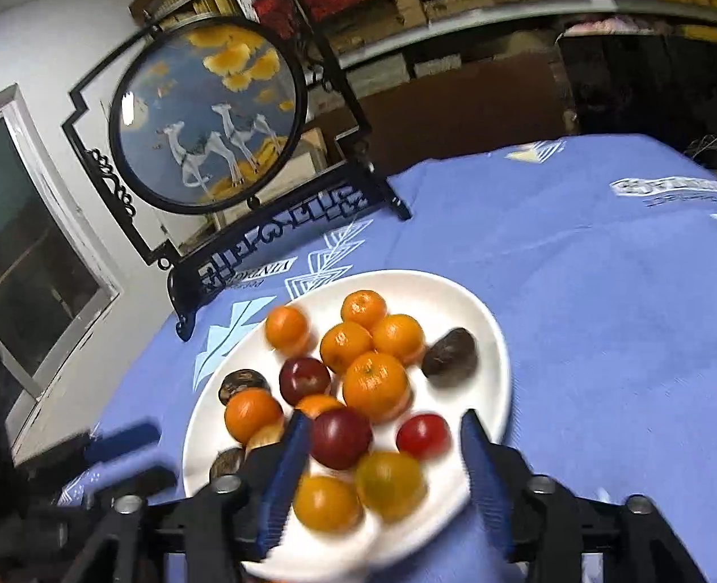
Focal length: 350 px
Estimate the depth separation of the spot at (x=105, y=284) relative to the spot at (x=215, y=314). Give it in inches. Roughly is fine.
27 inches
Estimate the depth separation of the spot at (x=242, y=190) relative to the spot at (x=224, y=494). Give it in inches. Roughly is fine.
17 inches
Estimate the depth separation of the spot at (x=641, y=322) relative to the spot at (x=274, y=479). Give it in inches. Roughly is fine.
4 inches
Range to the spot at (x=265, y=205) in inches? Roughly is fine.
20 inches
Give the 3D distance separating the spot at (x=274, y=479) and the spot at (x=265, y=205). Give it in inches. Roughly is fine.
19 inches
